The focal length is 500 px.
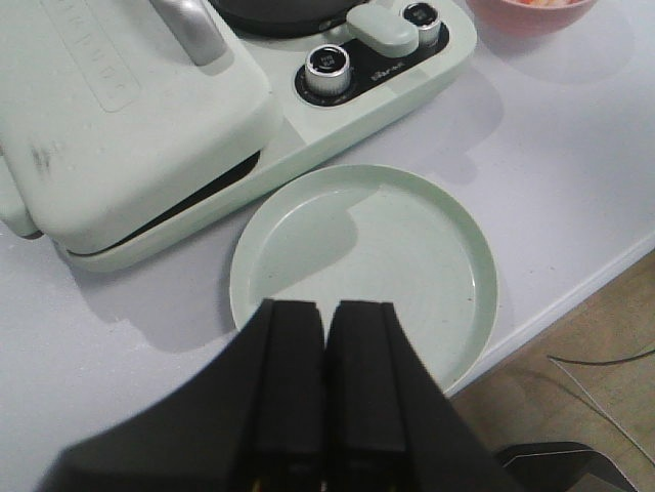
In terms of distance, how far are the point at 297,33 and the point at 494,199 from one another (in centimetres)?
20.2

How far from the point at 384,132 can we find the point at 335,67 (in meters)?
0.089

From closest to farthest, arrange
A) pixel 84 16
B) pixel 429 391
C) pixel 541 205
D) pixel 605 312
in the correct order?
pixel 429 391 < pixel 84 16 < pixel 541 205 < pixel 605 312

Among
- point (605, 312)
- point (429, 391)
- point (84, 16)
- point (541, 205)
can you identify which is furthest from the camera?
point (605, 312)

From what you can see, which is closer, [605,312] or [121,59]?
[121,59]

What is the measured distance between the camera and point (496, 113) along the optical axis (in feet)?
1.432

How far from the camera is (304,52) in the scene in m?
0.393

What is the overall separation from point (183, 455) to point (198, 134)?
25.2 cm

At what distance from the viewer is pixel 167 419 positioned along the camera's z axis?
0.071 m

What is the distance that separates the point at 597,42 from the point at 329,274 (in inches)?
13.45

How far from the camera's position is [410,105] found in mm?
392

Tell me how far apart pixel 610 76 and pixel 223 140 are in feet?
1.177

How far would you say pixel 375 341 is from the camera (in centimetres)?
9.7

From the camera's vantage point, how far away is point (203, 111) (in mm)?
298

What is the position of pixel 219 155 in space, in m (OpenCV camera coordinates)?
(-0.066, -0.041, 0.306)

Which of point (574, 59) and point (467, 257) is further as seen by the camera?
point (574, 59)

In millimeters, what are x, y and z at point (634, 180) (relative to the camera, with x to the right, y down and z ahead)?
(241, -33, 399)

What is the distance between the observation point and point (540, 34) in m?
0.443

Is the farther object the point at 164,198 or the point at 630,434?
the point at 630,434

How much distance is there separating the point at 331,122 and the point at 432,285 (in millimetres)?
137

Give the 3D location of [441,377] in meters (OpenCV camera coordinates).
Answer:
(0.072, 0.099, 0.322)

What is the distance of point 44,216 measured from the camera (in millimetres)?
288

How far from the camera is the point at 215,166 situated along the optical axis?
1.019 ft
